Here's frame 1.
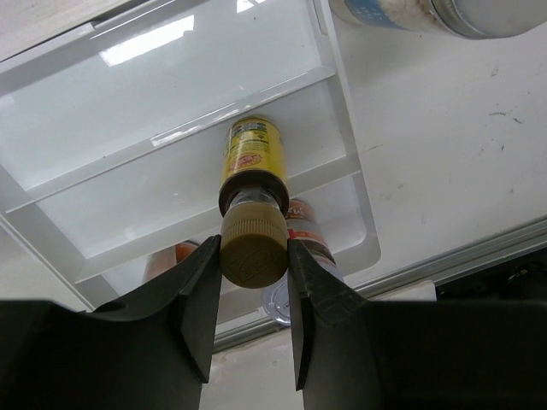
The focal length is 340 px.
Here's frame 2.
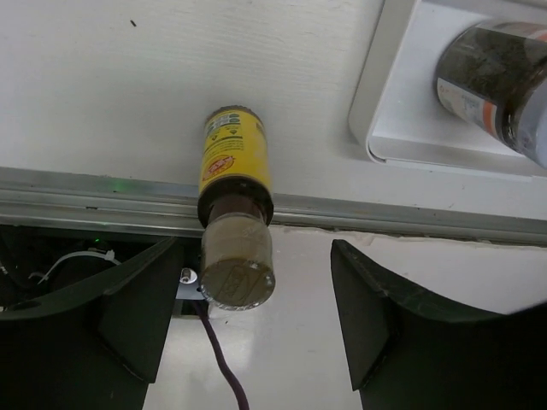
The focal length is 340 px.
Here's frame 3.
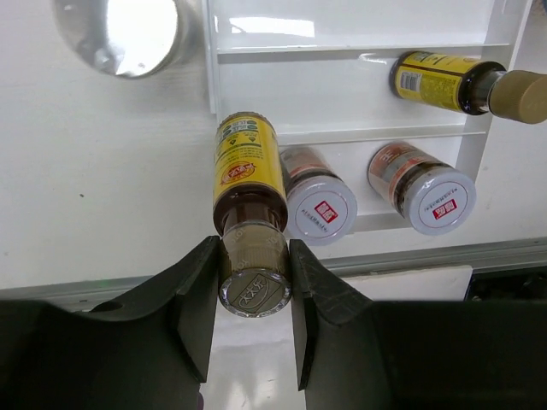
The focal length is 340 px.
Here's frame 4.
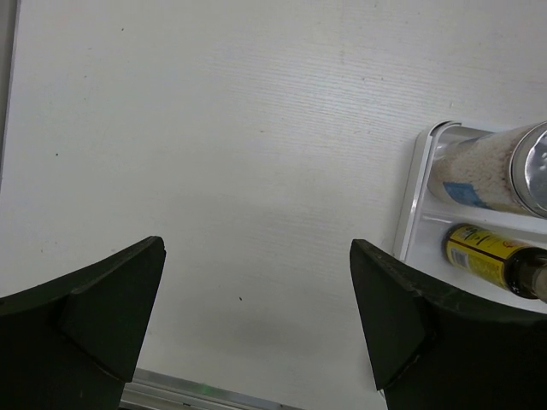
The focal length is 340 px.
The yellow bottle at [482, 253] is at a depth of 262 mm.
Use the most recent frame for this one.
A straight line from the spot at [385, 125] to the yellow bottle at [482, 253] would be 153 mm long.
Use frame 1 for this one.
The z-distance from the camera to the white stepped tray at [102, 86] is 240 mm.
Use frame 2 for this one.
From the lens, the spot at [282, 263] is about 319 mm away.
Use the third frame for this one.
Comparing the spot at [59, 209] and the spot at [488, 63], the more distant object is the spot at [59, 209].
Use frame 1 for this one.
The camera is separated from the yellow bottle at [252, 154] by 187 mm.
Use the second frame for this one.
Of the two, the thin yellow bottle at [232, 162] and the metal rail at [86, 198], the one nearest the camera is the thin yellow bottle.
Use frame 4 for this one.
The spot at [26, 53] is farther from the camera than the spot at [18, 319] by 321 mm.
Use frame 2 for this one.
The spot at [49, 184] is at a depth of 263 mm.
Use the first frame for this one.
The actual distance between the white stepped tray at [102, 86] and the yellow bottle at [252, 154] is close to 136 mm.
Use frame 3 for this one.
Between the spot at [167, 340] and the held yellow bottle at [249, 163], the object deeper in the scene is the held yellow bottle at [249, 163].
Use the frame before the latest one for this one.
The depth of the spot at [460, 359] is 30 mm.
